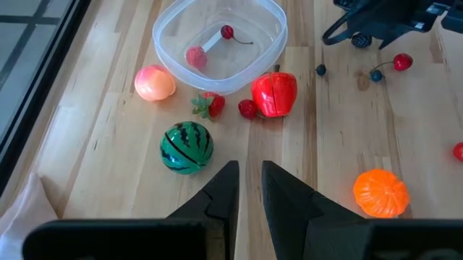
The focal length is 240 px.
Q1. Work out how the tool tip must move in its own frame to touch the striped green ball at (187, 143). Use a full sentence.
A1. It's 2.4 inches to the left, 1.6 inches down and 5.3 inches forward.

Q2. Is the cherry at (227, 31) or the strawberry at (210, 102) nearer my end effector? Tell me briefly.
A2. closer: the strawberry

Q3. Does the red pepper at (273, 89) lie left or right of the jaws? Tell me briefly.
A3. Right, as far as I can tell.

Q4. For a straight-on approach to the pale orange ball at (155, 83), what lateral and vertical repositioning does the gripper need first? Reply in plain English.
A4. 4.5 inches to the left and 0.4 inches up to line up with the pale orange ball at (155, 83).

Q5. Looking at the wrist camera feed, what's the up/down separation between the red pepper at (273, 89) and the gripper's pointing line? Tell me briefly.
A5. Jog 0.3 inches up.

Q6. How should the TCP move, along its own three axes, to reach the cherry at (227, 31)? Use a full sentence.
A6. It's 0.8 inches to the left, 3.1 inches up and 11.7 inches forward.

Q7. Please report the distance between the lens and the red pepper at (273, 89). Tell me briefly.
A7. Roughly 11.1 inches.

